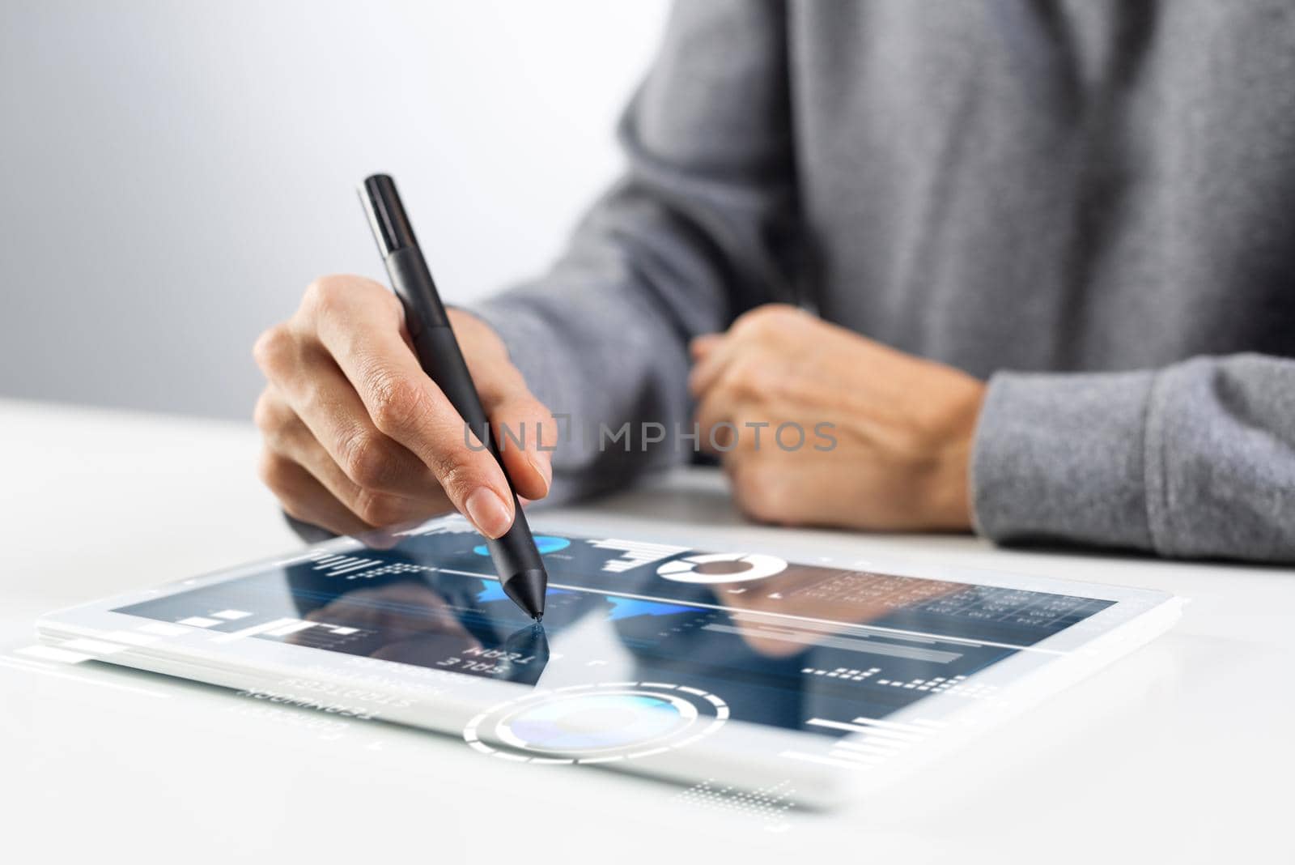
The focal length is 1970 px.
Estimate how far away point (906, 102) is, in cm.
92.8
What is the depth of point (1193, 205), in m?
0.845
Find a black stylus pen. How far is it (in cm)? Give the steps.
Location: (450, 377)
Edge pixels: (375, 175), (539, 618)
Span in the image = √((539 − 375)² + (618 − 175)²) = 472 px
Actual span ≈ 15.3 cm
Depth = focal length × actual span / span in the image = 1970 × 15.3 / 472 = 63.9 cm
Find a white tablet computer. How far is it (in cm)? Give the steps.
Location: (636, 649)
Edge pixels: (38, 626), (1157, 633)
Span in the image = √((1157 − 38)² + (633 − 626)²) = 1119 px
Actual span ≈ 29.9 cm
Depth = focal length × actual span / span in the image = 1970 × 29.9 / 1119 = 52.6 cm
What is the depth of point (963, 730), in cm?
47.2
